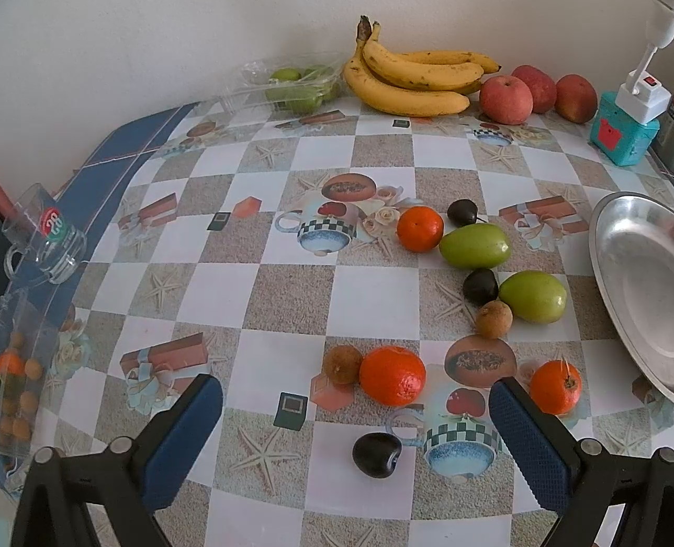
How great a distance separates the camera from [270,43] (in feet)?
1.411

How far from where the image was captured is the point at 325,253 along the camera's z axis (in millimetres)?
270

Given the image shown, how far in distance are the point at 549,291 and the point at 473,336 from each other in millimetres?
64

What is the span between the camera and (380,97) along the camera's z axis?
1.195ft

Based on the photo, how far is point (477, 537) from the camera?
0.438ft

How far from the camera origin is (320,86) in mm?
369

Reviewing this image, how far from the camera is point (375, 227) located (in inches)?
10.95

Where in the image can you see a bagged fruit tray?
[8,375]

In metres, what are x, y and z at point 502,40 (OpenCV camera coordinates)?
(0.255, -0.374, 0.359)

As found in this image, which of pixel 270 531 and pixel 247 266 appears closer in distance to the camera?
pixel 270 531

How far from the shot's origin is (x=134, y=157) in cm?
44.1

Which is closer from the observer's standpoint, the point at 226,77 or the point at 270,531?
the point at 270,531

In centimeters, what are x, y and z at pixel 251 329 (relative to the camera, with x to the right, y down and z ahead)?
(-6.6, 4.3, 23.8)

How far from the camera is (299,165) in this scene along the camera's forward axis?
0.340m

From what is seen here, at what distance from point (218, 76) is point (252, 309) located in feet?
1.574

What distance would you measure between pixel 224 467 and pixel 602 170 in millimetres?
503

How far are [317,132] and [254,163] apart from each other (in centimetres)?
8.8

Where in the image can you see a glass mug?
(47, 241)

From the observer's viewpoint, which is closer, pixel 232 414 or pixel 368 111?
pixel 232 414
